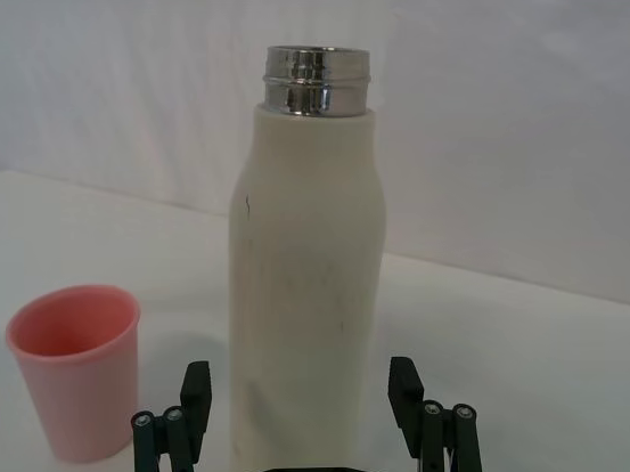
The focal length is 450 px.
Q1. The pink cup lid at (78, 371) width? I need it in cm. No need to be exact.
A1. ~6 cm

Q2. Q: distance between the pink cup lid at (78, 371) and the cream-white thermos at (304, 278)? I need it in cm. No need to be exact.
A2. ~13 cm

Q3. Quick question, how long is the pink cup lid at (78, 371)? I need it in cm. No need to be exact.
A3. ~10 cm

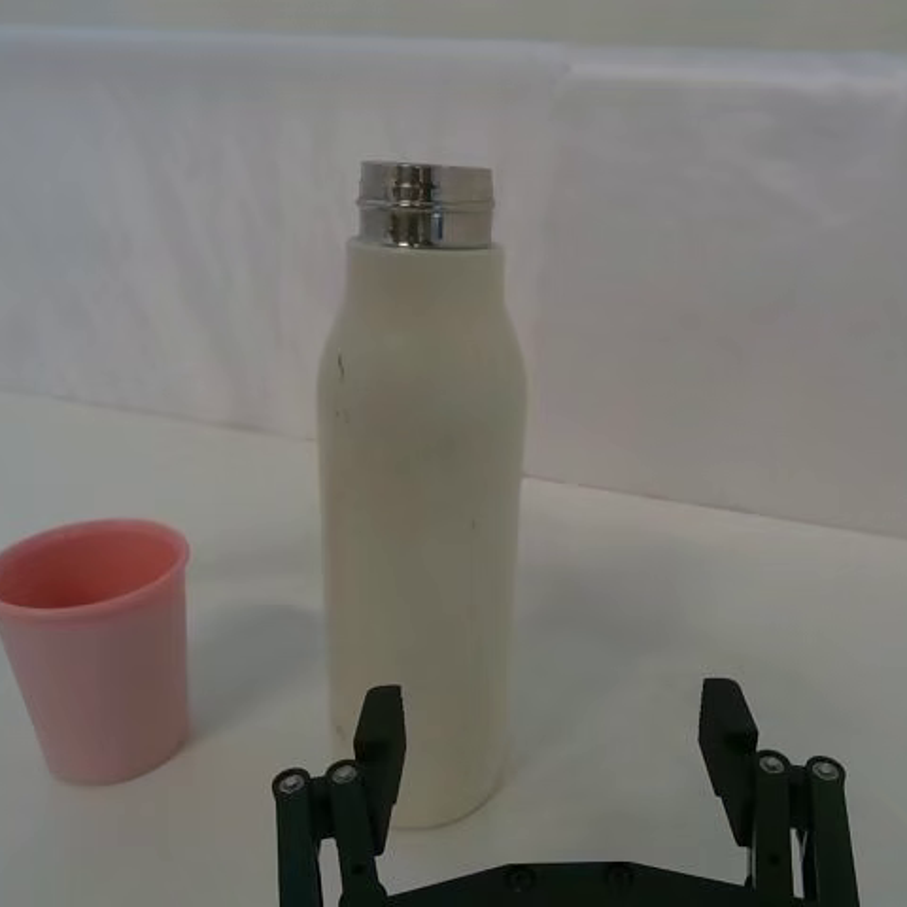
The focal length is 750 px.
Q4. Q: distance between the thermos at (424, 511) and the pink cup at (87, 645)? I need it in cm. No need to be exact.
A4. ~13 cm

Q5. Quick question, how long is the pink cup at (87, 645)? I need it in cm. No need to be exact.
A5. ~10 cm

